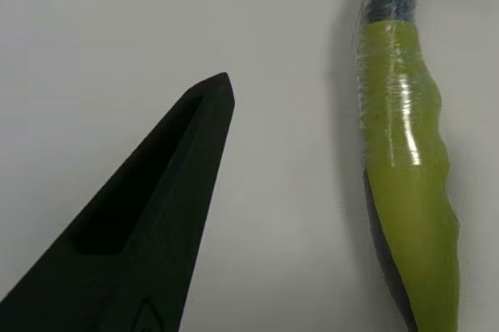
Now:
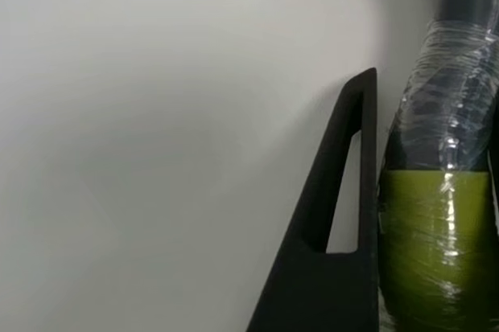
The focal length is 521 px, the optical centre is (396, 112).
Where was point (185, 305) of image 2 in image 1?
[238, 158]
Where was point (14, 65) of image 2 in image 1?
[119, 29]
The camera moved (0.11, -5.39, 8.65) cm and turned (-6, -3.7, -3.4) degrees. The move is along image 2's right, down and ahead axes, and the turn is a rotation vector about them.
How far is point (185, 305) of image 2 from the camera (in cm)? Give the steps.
In image 1: (238, 158)
Lens distortion: small
Corrected for the turn = (238, 158) rotated by (6, 3.7, 3.4) degrees = (274, 95)
Shift in y = 95 − 305 = -210 px
Pixels from centre = 95 − 112 = -17 px
Depth = (focal length × move down − pixels from centre × move ahead) / shift = (521 × (-5.39) − (-17) × 8.65) / (-210) = (-2808.19 − (-147.05)) / (-210) = -2661.14 / (-210) = 12.7 cm
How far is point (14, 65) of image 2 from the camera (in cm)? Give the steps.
In image 1: (119, 29)
Lens distortion: too large to triangulate
Estimated depth ≈ 14.0 cm
